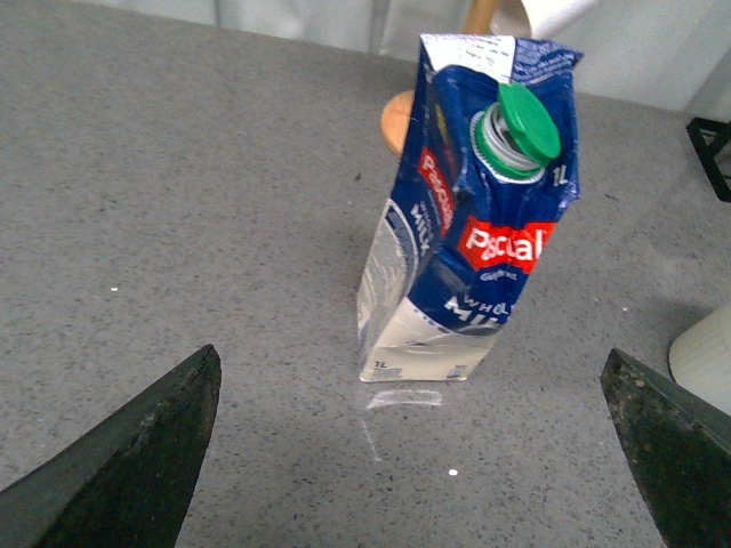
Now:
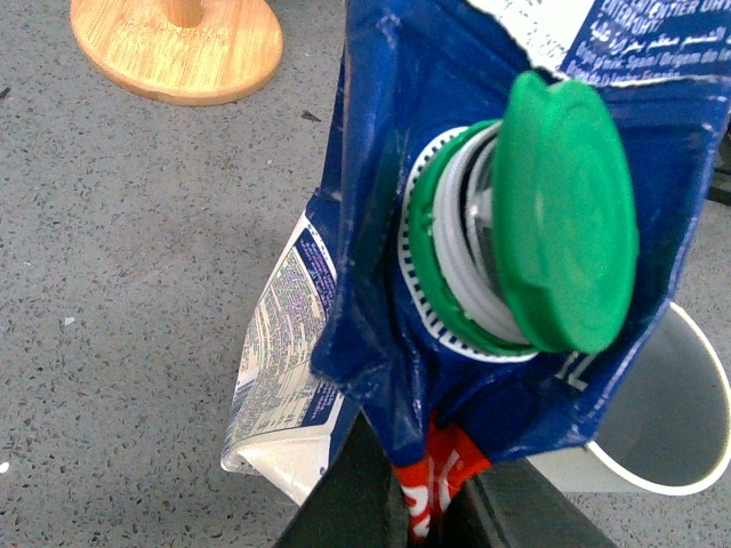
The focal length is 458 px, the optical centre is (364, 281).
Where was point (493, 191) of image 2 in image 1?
moved
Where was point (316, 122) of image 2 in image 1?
hidden
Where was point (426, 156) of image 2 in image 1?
moved
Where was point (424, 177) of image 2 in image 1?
moved
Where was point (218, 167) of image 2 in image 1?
hidden
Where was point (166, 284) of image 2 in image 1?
hidden
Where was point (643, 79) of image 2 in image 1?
moved
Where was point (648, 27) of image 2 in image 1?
moved
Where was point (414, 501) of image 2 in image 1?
moved
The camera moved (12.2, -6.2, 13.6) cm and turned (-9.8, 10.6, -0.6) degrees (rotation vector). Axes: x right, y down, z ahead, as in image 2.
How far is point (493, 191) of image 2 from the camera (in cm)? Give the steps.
In image 1: it moved, so can't triangulate
Estimated depth ≈ 5.2 cm
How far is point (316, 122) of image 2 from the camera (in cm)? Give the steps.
In image 1: hidden, so can't triangulate
Estimated depth ≈ 31.3 cm
